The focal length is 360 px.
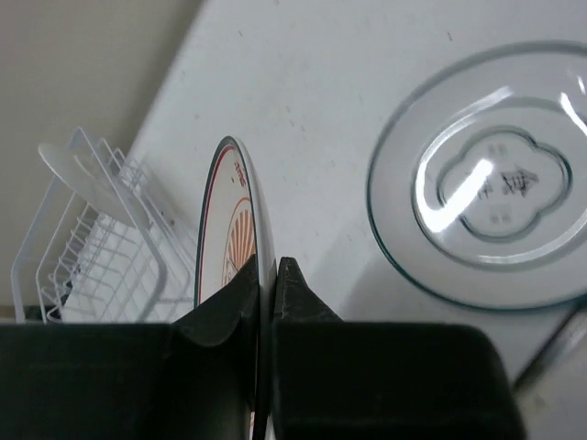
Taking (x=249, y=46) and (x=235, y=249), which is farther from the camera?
(x=249, y=46)

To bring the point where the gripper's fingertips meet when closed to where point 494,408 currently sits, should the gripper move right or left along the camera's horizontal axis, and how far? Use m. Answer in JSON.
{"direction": "right", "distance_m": 0.022}

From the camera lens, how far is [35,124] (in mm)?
614

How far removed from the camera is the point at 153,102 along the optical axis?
68.9 centimetres

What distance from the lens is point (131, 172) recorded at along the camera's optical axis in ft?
2.238

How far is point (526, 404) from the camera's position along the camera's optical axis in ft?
0.770

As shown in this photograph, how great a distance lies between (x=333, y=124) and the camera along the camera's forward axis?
39.4cm

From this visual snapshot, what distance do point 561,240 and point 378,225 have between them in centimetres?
12.8

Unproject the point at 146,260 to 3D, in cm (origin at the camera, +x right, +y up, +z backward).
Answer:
(-22.4, -6.0, -57.4)

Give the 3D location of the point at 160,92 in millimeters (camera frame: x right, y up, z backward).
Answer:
(-238, 249, -677)

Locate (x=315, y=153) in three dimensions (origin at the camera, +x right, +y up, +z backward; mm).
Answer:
(32, 78, -401)

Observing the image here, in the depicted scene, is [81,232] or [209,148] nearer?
[209,148]

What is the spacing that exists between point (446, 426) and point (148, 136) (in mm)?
721

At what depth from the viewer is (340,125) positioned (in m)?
0.388

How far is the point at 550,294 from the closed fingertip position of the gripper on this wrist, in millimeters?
201

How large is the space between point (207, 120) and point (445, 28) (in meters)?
0.349

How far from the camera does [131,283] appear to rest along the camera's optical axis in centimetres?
59.3

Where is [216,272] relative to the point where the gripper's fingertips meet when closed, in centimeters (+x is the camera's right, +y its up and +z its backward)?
(-4.1, -1.6, -8.9)

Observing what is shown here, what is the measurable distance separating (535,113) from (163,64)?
2.106 feet

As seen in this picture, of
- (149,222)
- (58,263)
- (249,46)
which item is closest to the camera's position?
(249,46)

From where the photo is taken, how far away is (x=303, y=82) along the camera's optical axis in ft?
1.438

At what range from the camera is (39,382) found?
0.101 feet

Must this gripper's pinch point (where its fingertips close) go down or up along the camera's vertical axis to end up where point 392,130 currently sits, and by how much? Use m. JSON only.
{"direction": "up", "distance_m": 0.101}

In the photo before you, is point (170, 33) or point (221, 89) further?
point (170, 33)

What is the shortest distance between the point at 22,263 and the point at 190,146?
1.485 ft

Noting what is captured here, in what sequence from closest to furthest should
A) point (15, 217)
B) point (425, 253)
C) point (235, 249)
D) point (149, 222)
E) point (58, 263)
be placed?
1. point (235, 249)
2. point (425, 253)
3. point (149, 222)
4. point (15, 217)
5. point (58, 263)

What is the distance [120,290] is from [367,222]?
0.466m
